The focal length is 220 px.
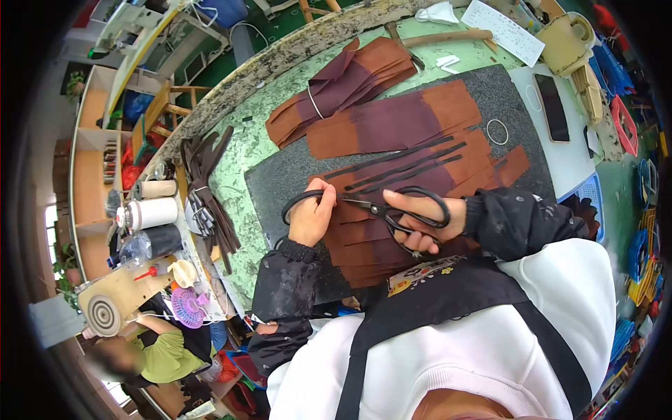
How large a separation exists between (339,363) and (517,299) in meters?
0.230

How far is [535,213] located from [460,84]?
0.273 metres

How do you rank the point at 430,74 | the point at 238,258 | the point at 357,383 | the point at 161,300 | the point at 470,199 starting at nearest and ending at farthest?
the point at 357,383
the point at 470,199
the point at 430,74
the point at 238,258
the point at 161,300

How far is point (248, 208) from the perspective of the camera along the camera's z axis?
1.599ft

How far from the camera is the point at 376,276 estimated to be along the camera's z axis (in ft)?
1.314

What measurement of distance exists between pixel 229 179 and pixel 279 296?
357mm

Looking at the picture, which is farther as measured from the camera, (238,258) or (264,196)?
(238,258)

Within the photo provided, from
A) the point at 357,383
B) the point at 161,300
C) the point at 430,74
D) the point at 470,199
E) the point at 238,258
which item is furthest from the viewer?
the point at 161,300

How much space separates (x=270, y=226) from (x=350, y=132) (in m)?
0.253

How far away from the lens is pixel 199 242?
54.0 centimetres

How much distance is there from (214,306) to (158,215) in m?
0.324

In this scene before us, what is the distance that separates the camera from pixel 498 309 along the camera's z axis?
0.524 ft

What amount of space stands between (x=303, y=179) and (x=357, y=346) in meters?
0.310

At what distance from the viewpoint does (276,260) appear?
29.4 centimetres

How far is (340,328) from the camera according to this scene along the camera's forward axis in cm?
29.9

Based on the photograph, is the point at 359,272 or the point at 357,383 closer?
the point at 357,383

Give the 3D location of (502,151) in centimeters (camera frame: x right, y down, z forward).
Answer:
(30.1, -11.4, 31.8)

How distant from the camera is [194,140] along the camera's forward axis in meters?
0.470

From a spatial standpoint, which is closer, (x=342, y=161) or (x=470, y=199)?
(x=470, y=199)

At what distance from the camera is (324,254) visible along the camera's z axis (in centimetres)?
42.0

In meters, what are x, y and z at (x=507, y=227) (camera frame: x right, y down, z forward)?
(0.208, 0.021, 0.215)

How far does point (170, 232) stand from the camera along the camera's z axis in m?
0.498

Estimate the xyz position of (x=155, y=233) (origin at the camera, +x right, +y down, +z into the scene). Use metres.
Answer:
(-0.560, 0.065, 0.456)
